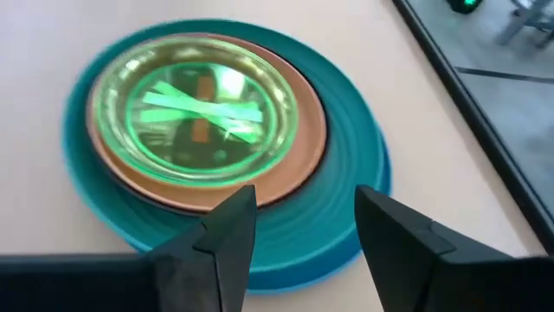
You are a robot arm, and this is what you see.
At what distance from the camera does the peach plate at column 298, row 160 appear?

about 22.6 cm

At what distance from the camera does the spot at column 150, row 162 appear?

about 19.5 cm

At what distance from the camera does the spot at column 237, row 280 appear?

about 7.7 cm

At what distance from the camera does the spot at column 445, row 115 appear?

about 37.2 cm

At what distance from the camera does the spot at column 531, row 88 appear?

about 223.9 cm

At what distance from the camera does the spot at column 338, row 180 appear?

about 23.0 cm

